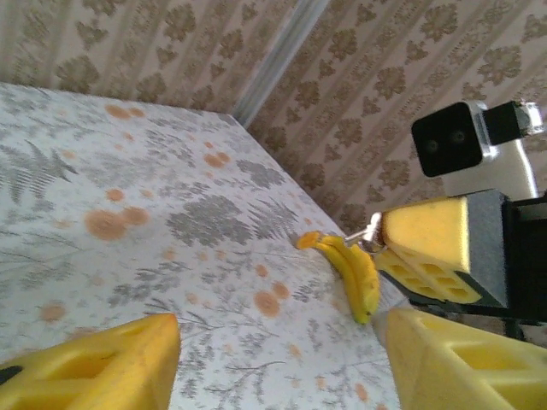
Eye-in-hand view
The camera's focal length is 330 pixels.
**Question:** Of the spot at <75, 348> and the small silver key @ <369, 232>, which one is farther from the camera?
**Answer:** The small silver key @ <369, 232>

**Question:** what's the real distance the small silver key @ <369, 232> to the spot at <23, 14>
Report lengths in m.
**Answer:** 0.53 metres

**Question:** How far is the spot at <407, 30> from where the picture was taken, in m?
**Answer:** 0.67 metres

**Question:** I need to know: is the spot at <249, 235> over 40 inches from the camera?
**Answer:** No

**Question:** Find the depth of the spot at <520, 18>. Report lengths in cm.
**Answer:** 58 centimetres

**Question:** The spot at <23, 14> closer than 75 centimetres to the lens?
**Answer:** Yes

